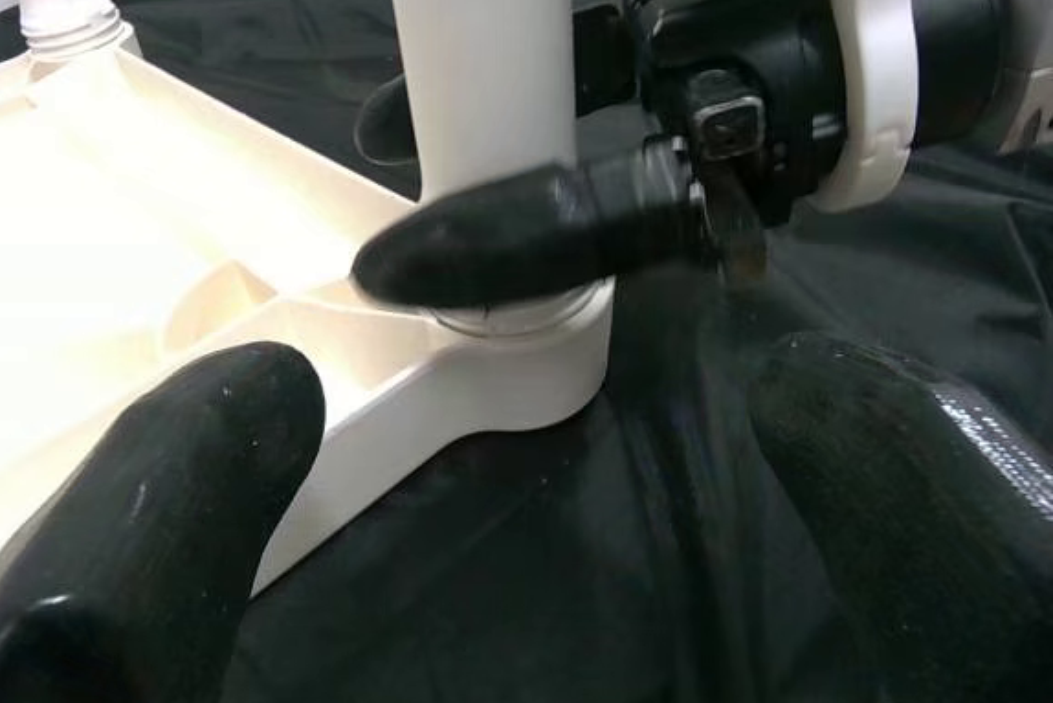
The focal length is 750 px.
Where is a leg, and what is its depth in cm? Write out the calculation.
Location: (476, 74)
Endpoints: (401, 47), (571, 40)
Size in pixels = √((571 - 401)² + (47 - 40)²) = 170 px
Actual size ≈ 3.5 cm
Depth = focal length · actual size / size in pixels = 750 · 3.5 / 170 = 15.4 cm
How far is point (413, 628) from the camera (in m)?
0.170
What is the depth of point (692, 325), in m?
0.229
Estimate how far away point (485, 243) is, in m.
0.144
